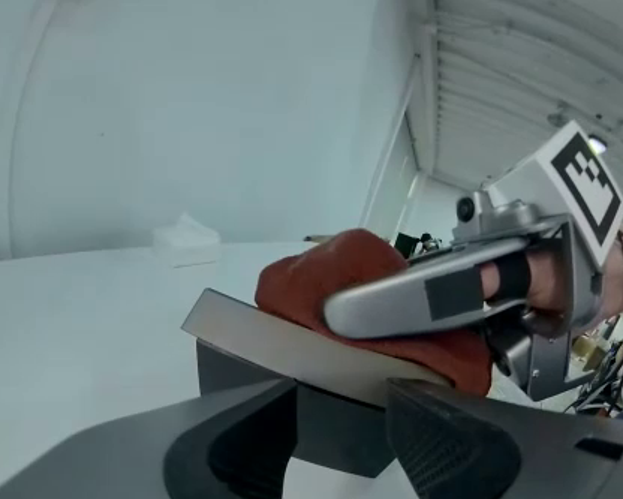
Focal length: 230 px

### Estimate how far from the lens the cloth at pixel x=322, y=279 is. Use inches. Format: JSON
{"value_in": 4.7}

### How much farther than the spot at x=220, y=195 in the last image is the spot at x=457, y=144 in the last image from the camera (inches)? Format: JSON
{"value_in": 106.9}

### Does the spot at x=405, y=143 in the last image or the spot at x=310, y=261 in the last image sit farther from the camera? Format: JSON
{"value": "spot at x=405, y=143 in the last image"}

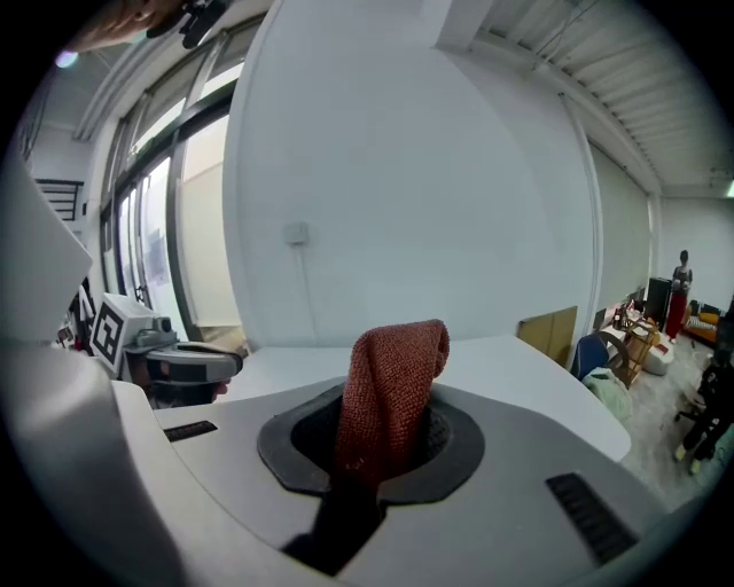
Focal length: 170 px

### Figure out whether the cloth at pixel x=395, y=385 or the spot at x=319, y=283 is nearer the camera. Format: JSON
{"value": "cloth at pixel x=395, y=385"}

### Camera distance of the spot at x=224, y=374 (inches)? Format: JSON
{"value_in": 5.3}

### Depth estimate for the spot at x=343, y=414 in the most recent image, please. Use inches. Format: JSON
{"value_in": 2.8}

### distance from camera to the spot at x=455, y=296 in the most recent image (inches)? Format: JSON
{"value_in": 29.4}

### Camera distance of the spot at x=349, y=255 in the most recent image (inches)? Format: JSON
{"value_in": 27.8}

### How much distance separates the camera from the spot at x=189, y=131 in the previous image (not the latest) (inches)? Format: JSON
{"value_in": 19.2}

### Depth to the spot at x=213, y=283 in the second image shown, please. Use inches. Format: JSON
{"value_in": 39.9}

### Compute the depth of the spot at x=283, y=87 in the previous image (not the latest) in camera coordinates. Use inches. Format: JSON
{"value_in": 26.8}

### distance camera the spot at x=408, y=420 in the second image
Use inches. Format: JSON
{"value_in": 2.6}

